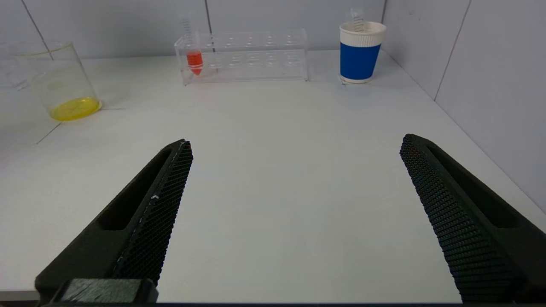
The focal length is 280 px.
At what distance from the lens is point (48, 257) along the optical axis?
244 millimetres

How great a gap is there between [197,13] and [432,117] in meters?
0.531

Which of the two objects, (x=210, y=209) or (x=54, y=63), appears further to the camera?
(x=54, y=63)

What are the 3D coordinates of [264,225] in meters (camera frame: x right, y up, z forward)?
(-0.010, -0.065, 0.265)

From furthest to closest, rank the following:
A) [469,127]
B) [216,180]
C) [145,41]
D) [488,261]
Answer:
1. [145,41]
2. [469,127]
3. [216,180]
4. [488,261]

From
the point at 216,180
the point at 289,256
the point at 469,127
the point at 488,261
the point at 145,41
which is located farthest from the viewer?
the point at 145,41

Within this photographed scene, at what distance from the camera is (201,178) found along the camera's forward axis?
32.0 centimetres

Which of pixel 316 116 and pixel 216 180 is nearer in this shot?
pixel 216 180

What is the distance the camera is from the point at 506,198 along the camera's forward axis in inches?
11.08

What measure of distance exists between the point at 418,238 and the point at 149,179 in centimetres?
23.7

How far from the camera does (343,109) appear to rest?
0.434 meters

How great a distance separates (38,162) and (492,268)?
1.505ft

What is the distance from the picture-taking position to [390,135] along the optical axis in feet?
1.234

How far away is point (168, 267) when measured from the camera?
23.3 cm

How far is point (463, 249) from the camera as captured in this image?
82 millimetres

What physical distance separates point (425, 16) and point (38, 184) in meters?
0.611

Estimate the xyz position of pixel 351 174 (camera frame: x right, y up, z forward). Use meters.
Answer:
(0.087, -0.019, 0.317)

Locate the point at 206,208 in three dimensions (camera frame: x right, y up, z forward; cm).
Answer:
(-7.1, -5.2, 28.5)

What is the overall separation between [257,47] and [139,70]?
27.4 centimetres

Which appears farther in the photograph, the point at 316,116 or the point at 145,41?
the point at 145,41

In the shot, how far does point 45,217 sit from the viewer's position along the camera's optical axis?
28.2 centimetres

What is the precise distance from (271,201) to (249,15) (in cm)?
50.1

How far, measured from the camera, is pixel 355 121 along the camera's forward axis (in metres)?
0.406
